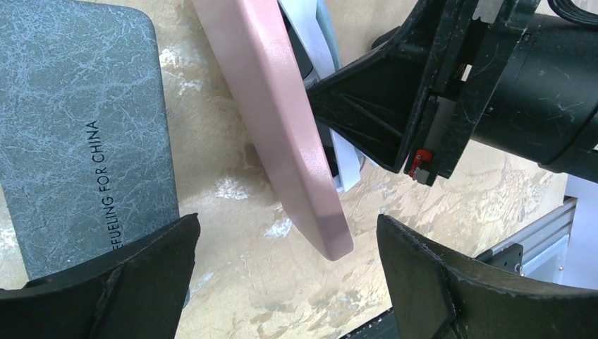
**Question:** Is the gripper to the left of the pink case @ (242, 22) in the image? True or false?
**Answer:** False.

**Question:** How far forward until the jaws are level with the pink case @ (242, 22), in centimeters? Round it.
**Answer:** 4 cm along the approach axis.

